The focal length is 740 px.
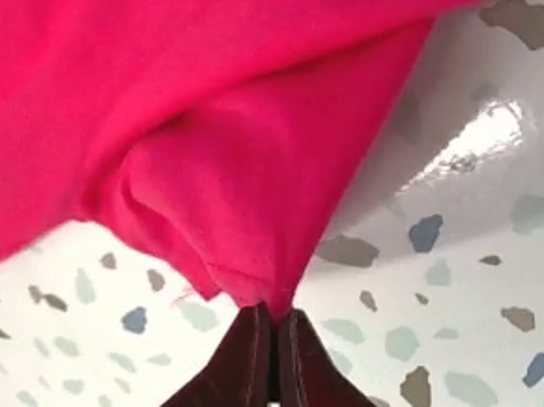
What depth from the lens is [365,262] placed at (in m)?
0.248

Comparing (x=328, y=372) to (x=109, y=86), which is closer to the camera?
(x=328, y=372)

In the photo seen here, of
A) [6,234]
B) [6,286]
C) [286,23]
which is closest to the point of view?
[286,23]

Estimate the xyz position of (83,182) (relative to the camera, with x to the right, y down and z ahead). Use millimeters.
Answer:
(-70, -8, 274)

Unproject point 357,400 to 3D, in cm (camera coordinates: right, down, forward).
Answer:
(1.1, 2.5, 9.2)

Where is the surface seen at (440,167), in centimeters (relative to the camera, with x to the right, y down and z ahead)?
(5.0, -1.1, 21.8)

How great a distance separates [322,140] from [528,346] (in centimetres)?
10.1

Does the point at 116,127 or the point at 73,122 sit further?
the point at 73,122

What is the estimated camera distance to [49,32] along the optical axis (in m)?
0.268

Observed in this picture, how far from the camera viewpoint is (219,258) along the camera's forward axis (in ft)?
0.622

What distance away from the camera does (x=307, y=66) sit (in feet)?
0.649

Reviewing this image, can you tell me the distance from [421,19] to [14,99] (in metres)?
0.170

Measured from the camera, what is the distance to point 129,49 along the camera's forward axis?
25.1cm

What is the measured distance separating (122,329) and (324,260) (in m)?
0.119

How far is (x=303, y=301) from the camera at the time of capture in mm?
271

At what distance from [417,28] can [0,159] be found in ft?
0.622

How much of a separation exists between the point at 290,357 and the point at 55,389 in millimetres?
307

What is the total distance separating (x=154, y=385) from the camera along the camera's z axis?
33.9 cm

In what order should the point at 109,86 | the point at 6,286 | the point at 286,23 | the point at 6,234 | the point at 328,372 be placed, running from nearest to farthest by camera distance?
the point at 328,372 < the point at 286,23 < the point at 109,86 < the point at 6,234 < the point at 6,286

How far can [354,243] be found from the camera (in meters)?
0.246

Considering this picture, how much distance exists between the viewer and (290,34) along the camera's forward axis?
196mm

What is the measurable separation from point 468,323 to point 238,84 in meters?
0.109

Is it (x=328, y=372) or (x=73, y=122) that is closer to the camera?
(x=328, y=372)
